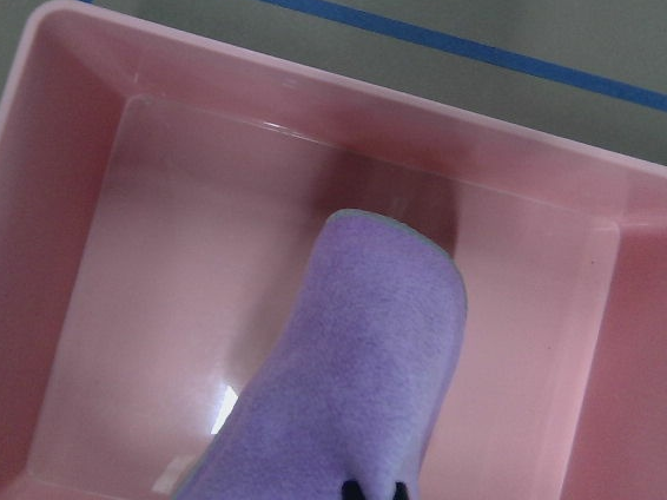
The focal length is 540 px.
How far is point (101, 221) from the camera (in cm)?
30.3
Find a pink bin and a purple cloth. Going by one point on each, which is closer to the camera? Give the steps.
Pink bin: at (58, 170), depth ≈ 25.2 cm
Purple cloth: at (351, 382), depth ≈ 19.9 cm
Comparison: 19.9 < 25.2
Closer: purple cloth
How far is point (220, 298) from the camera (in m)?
0.309
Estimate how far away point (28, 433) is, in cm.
29.2
